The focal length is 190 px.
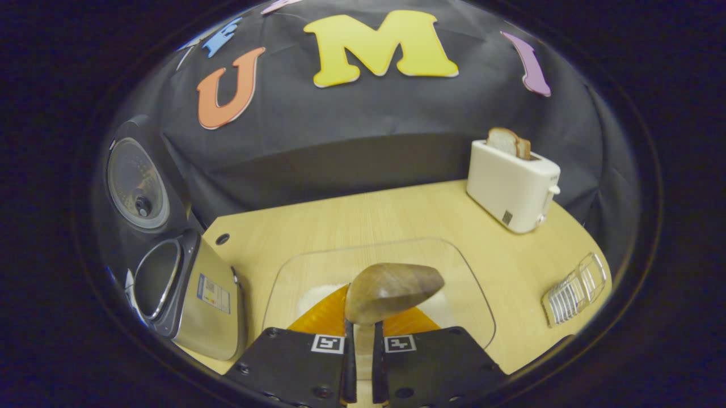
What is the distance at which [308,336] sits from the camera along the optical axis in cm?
6.9

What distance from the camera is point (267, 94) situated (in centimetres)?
35.0

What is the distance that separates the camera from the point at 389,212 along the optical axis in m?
0.45

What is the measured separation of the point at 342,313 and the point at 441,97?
0.50m

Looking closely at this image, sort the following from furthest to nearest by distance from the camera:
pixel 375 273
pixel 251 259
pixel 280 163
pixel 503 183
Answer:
pixel 280 163 > pixel 251 259 > pixel 503 183 > pixel 375 273

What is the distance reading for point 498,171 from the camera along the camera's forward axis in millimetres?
301

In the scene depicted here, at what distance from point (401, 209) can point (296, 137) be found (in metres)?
0.35

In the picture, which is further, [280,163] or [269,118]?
[280,163]

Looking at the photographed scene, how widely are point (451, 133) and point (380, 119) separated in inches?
7.25

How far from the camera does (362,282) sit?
90 mm

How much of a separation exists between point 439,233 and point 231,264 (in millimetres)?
475

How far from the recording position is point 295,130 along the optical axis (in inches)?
16.53

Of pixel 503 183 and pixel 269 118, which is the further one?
pixel 269 118

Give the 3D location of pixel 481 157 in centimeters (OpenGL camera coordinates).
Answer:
(28.6, 16.8, -34.6)

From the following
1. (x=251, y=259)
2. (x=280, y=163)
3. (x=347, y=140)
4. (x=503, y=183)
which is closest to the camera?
(x=503, y=183)

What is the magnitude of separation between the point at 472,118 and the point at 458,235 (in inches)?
13.26

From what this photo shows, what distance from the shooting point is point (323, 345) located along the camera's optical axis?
64mm

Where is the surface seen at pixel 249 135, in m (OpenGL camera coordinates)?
(-0.321, 0.287, -0.427)

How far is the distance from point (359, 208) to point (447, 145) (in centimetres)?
30.3

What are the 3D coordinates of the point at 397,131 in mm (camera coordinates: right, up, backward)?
(96, 248, -404)

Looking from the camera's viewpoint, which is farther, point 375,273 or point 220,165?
point 220,165

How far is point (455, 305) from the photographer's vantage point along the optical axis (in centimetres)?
21.4

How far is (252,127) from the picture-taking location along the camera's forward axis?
16.21 inches
